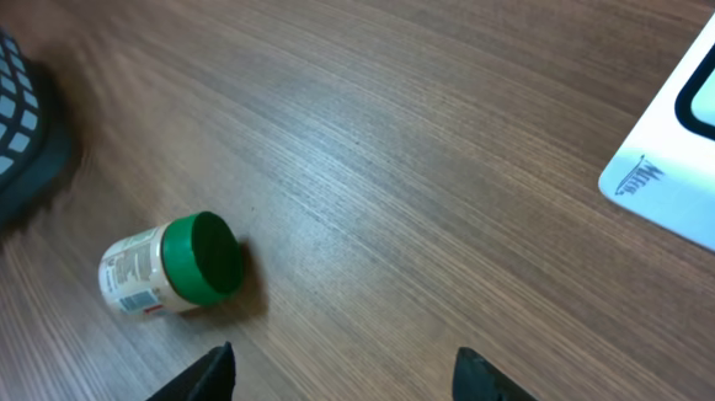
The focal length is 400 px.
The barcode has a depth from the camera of 10.9 inches.
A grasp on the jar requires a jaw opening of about 2.4 inches.
